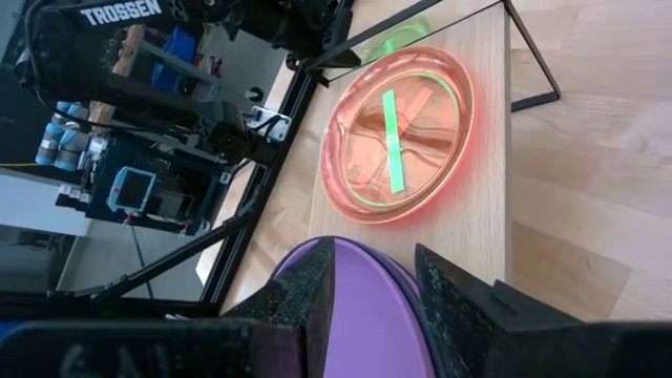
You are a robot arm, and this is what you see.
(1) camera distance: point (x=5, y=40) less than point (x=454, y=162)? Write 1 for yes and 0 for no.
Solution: 0
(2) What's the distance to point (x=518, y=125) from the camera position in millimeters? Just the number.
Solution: 371
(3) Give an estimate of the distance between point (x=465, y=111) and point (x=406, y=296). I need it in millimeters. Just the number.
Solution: 140
